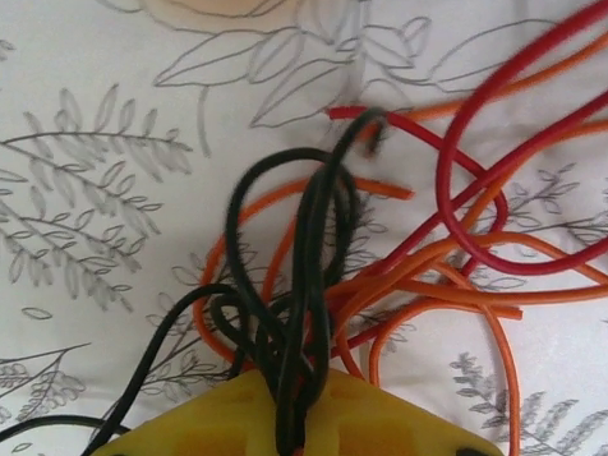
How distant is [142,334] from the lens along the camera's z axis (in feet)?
0.32

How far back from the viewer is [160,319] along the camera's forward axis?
3.84 inches

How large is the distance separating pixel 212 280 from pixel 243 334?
12 millimetres

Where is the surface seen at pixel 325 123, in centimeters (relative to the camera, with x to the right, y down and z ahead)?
(0.3, -1.8, 8.3)

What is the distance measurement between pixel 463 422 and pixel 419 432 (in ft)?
0.13

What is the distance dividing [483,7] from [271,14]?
0.108ft

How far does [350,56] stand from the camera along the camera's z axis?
79mm

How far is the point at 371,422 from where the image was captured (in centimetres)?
7.3

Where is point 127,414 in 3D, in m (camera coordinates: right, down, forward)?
(-0.038, 0.040, 0.106)

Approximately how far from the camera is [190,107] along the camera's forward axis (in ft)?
0.27

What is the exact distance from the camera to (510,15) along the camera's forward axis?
0.08 metres

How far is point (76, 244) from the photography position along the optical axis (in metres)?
0.09

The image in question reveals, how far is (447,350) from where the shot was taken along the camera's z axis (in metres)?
0.10

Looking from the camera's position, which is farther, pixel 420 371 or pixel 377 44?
pixel 420 371

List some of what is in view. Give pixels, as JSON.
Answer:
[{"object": "cables", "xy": [470, 228]}]

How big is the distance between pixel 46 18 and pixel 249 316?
0.06 m
